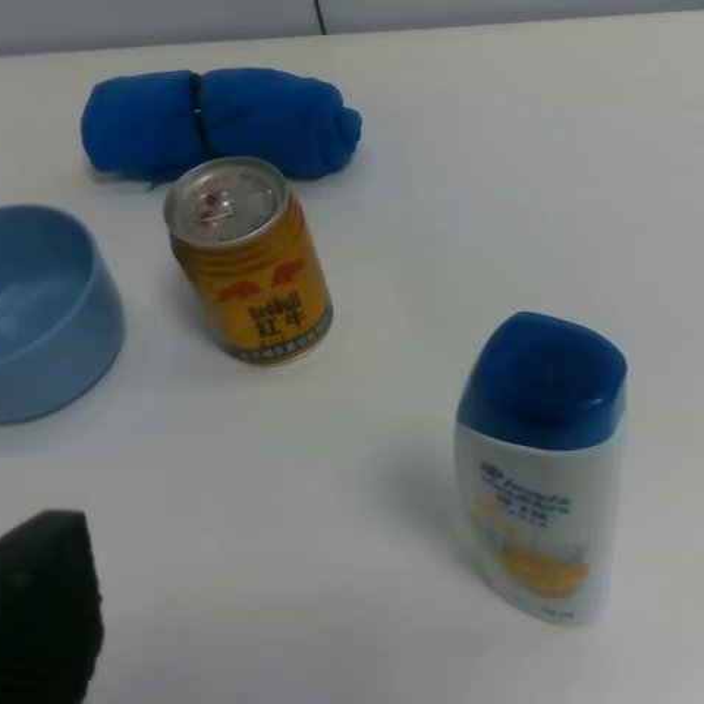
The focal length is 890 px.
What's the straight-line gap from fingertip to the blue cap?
approximately 14.2 cm

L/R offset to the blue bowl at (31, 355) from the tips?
left: 19.4 cm

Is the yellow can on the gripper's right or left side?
left

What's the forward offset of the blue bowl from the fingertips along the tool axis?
approximately 30.4 cm

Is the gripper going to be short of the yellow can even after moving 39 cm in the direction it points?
no

